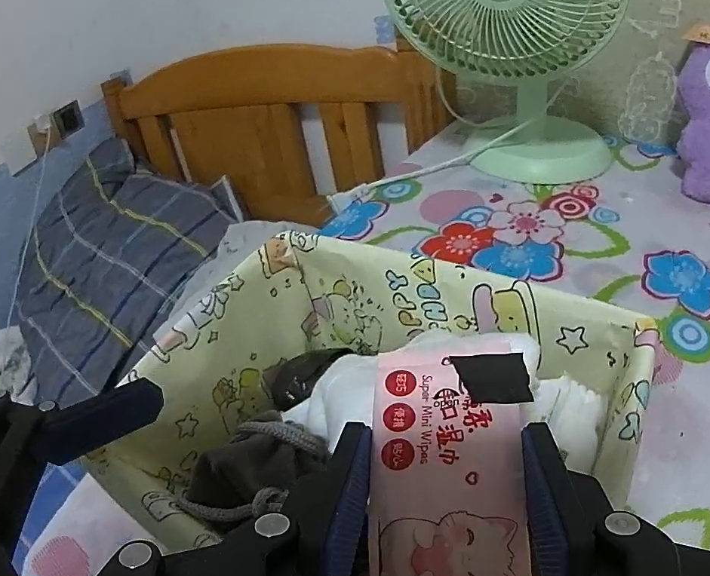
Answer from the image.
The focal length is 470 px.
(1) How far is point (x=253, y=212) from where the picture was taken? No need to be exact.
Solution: 99 cm
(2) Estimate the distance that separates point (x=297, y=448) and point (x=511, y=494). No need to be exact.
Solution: 9 cm
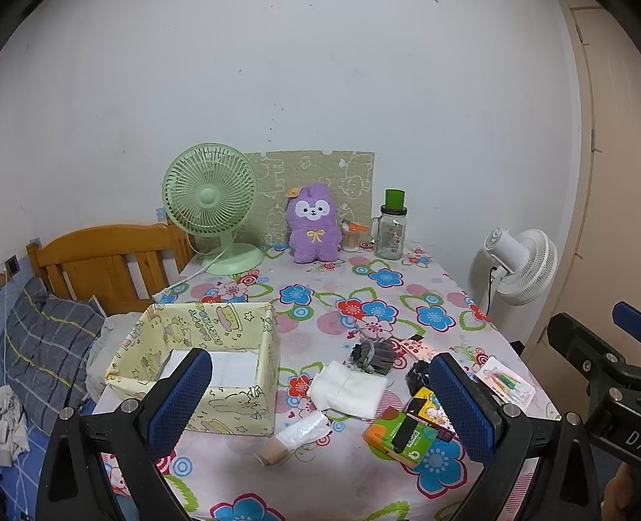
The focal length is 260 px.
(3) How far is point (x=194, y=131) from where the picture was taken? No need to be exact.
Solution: 63 cm
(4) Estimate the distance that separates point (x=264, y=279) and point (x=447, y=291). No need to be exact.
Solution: 43 cm
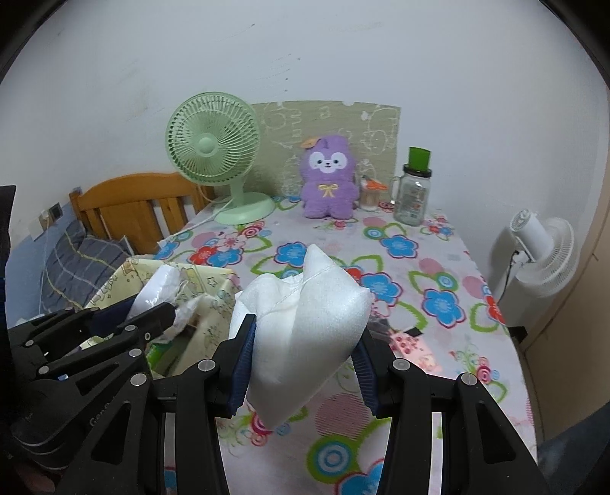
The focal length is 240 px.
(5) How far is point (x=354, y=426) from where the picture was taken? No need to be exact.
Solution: 20 cm
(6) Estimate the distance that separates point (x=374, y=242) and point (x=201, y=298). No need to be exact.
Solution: 36 cm
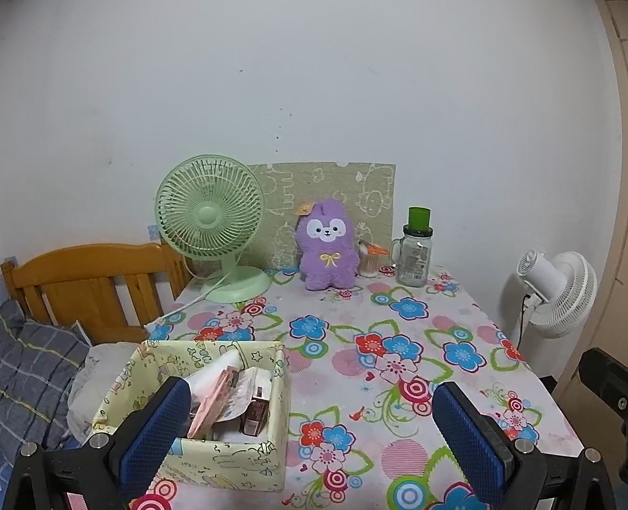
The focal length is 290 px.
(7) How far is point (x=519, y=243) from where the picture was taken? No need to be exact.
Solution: 79 cm
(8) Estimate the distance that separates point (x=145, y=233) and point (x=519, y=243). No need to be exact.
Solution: 116 cm
